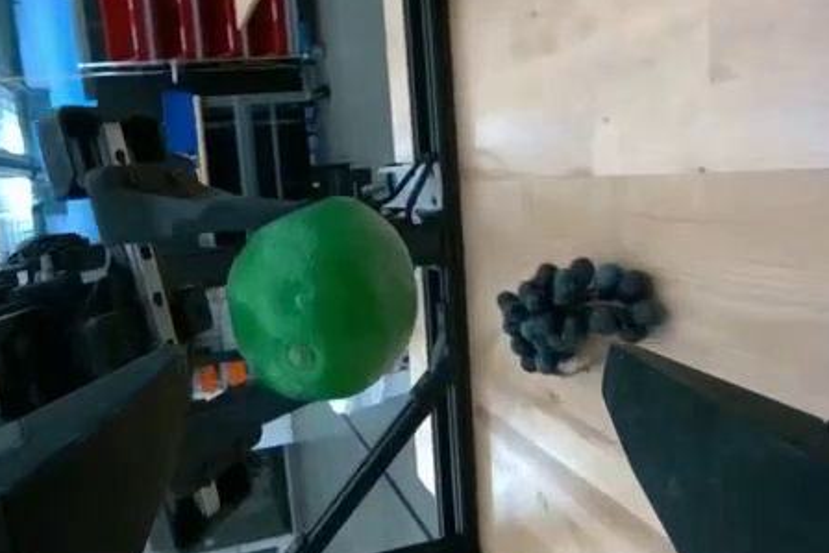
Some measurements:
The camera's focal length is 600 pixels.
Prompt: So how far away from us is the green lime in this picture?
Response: 17.9 cm.

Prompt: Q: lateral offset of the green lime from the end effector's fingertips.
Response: 1.6 cm left.

